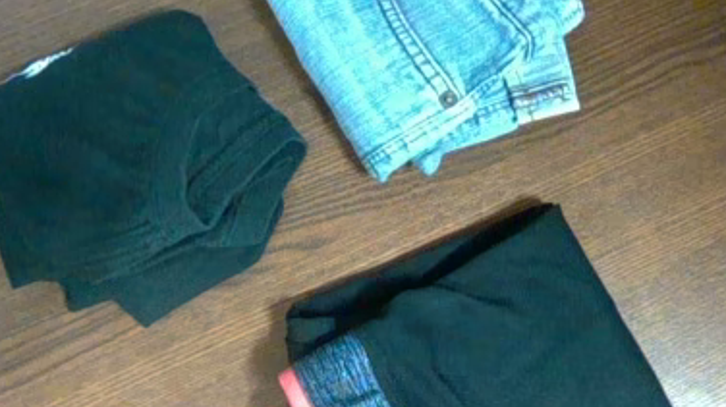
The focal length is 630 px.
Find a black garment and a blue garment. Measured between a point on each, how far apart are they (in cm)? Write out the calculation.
Black garment: pixel (134, 149), depth ≈ 33.8 cm
Blue garment: pixel (425, 2), depth ≈ 35.1 cm
Difference across the image ≈ 18.0 cm
Depth difference = 35.1 - 33.8 = 1.3 cm
Straight-line distance = √(difference across the image² + depth difference²) = √(18.0² + 1.3²) = 18.0 cm
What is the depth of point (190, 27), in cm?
36.2
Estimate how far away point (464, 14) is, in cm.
34.8
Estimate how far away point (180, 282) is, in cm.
34.8
